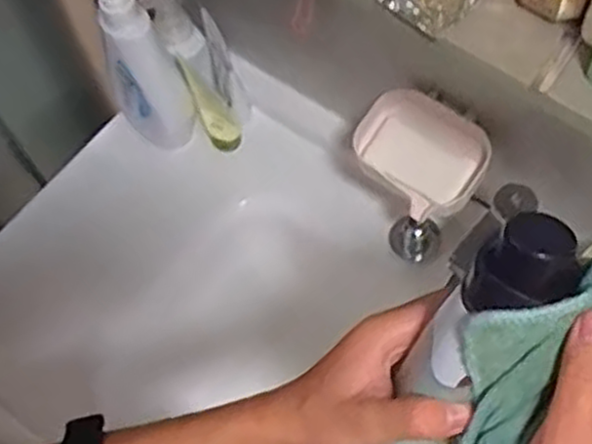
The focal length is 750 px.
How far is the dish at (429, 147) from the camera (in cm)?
79.2
